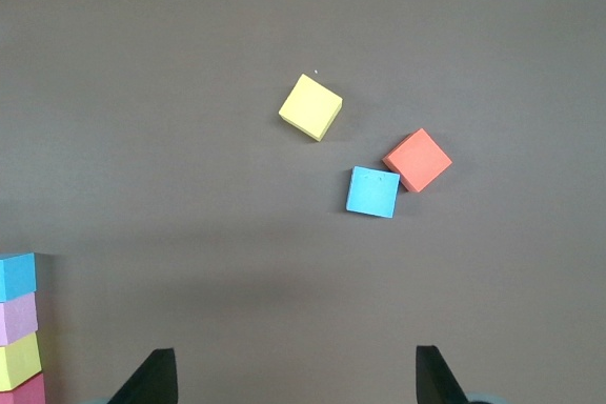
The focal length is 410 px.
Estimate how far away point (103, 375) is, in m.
0.616
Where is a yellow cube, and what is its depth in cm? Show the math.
Position in the image: (310, 108)
Edges: (290, 94), (331, 120)
Size in the image = √((331 − 290)² + (120 − 94)²) = 49 px
Real size ≈ 6.3 cm
Distance from the camera = focal length × real size ÷ size in the image = 410 × 6.3 ÷ 49 = 52.7 cm
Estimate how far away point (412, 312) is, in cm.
60.0
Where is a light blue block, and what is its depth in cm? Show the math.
Position in the image: (374, 188)
Edges: (349, 187), (396, 196)
Size in the image = √((396 − 349)² + (196 − 187)²) = 48 px
Real size ≈ 6.2 cm
Distance from the camera = focal length × real size ÷ size in the image = 410 × 6.2 ÷ 48 = 53.0 cm
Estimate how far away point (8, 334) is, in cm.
56.8
